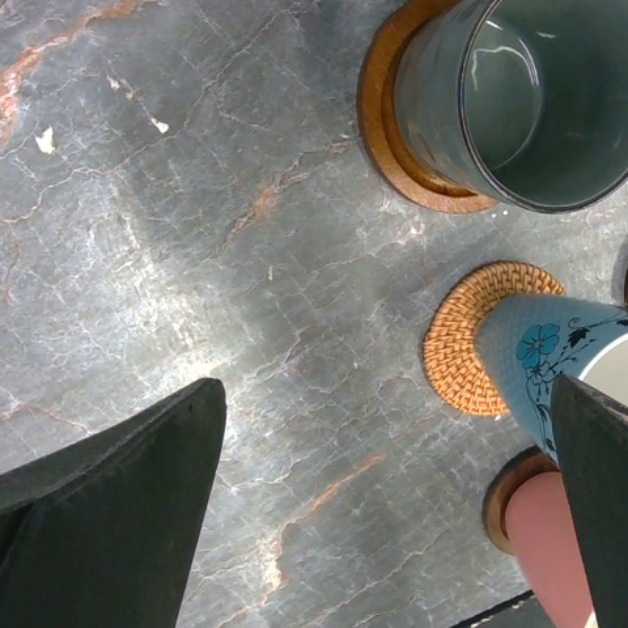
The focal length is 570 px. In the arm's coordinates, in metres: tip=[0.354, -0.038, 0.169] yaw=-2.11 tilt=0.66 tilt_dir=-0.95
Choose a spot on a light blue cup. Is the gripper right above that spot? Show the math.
Light blue cup: pixel (547, 336)
Where the gripper would land: (298, 268)
Error right in the image ~ 0.102 m
Error up in the image ~ -0.024 m
Image right, in the arm's axes = (cos(yaw), sin(yaw)) = (cos(-2.11), sin(-2.11)) = (-0.513, -0.858)
Image up, in the arm's axes = (-sin(yaw), cos(yaw)) = (0.858, -0.513)
Move = error right * image right + error up * image up = 0.102 * (-0.513, -0.858) + (-0.024) * (0.858, -0.513) = (-0.073, -0.075) m
Goal = tip + move = (0.354, -0.038) + (-0.073, -0.075) = (0.281, -0.113) m
Length of the move = sqrt((-0.073)**2 + (-0.075)**2) = 0.105 m
Lined up (within 0.02 m)? 0.105 >= 0.02, so no
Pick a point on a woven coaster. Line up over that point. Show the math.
Woven coaster: pixel (458, 378)
Where the gripper would land: (298, 268)
Error right in the image ~ 0.092 m
Error up in the image ~ -0.074 m
Image right, in the arm's axes = (cos(yaw), sin(yaw)) = (cos(-2.11), sin(-2.11)) = (-0.513, -0.858)
Image up, in the arm's axes = (-sin(yaw), cos(yaw)) = (0.858, -0.513)
Move = error right * image right + error up * image up = 0.092 * (-0.513, -0.858) + (-0.074) * (0.858, -0.513) = (-0.111, -0.041) m
Goal = tip + move = (0.354, -0.038) + (-0.111, -0.041) = (0.243, -0.079) m
Length of the move = sqrt((-0.111)**2 + (-0.041)**2) = 0.118 m
Lined up before the move (within 0.02 m)? 0.118 >= 0.02, so no
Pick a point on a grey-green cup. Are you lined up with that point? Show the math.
Grey-green cup: pixel (535, 123)
Where the gripper would land: (298, 268)
Error right in the image ~ 0.124 m
Error up in the image ~ 0.072 m
Image right, in the arm's axes = (cos(yaw), sin(yaw)) = (cos(-2.11), sin(-2.11)) = (-0.513, -0.858)
Image up, in the arm's axes = (-sin(yaw), cos(yaw)) = (0.858, -0.513)
Move = error right * image right + error up * image up = 0.124 * (-0.513, -0.858) + 0.072 * (0.858, -0.513) = (-0.002, -0.143) m
Goal = tip + move = (0.354, -0.038) + (-0.002, -0.143) = (0.352, -0.181) m
Length of the move = sqrt((-0.002)**2 + (-0.143)**2) = 0.143 m
Lined up (within 0.02 m)? 0.143 >= 0.02, so no
